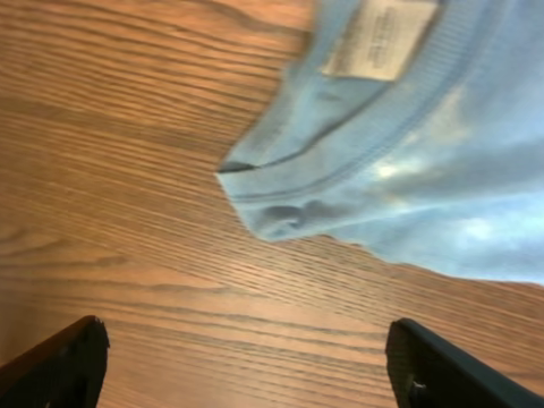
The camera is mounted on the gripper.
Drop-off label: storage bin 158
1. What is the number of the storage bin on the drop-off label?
158
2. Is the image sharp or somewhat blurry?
Somewhat blurry
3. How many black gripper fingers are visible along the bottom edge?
Two
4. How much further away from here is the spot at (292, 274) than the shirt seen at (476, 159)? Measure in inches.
1.6
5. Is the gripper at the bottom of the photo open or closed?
The gripper is open.
